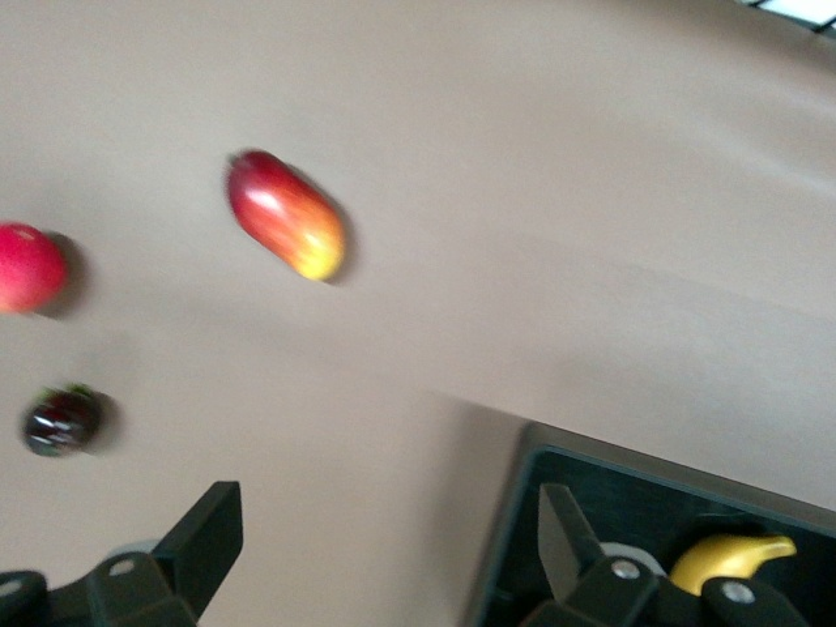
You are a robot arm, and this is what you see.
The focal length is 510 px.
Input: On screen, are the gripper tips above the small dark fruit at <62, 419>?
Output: no
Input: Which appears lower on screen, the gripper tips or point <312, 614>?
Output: point <312, 614>
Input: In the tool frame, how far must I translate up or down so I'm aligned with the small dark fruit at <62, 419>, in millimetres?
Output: down 50
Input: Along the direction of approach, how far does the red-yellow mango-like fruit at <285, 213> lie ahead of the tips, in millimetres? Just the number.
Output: 245
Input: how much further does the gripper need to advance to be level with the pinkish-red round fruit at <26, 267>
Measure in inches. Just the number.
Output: 10.5
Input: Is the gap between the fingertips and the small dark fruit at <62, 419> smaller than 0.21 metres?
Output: no
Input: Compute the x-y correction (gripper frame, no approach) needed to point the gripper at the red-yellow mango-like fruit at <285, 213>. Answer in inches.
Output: left 3.8, then up 4.9
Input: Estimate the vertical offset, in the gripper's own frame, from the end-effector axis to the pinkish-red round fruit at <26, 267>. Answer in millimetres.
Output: up 83
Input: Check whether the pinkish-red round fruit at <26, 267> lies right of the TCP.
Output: no
